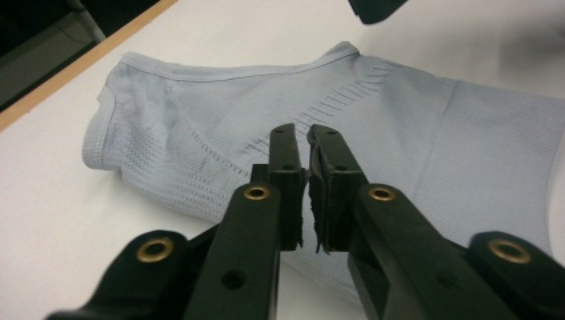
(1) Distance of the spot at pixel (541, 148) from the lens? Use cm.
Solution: Roughly 15.9 centimeters.
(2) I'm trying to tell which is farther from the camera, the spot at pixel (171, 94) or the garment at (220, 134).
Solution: Probably the spot at pixel (171, 94).
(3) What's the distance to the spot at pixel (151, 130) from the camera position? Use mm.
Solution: 211 millimeters from the camera.
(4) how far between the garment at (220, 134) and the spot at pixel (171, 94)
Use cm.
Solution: I get 9.2 centimeters.
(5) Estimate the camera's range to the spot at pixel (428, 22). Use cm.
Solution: Approximately 27.7 centimeters.
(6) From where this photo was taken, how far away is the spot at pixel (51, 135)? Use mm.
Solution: I'd say 280 millimeters.
